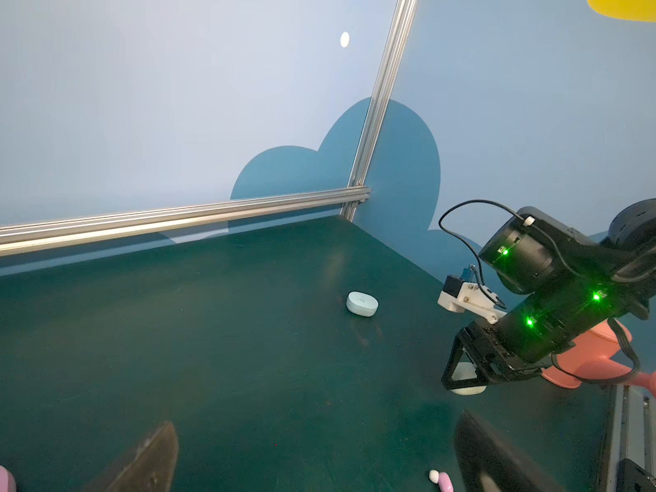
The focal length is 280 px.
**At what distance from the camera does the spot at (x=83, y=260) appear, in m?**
0.446

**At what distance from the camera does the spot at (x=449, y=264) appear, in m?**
0.699

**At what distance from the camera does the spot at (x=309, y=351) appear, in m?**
0.415

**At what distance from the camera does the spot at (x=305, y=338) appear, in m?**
0.433

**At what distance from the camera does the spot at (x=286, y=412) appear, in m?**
0.331

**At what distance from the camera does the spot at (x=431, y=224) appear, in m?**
0.713

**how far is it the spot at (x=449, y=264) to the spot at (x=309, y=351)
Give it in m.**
0.446

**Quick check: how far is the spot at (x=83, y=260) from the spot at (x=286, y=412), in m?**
0.422

